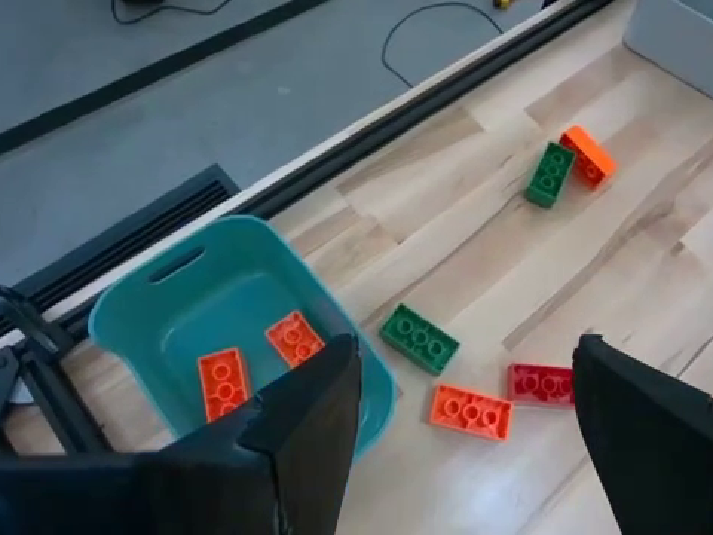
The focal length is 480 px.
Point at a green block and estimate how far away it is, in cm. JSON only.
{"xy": [425, 344], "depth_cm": 41.4}
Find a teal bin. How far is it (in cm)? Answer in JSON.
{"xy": [198, 303], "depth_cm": 41.3}
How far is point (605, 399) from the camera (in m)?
0.087
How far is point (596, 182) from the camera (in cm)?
49.8
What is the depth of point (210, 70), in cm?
154.9
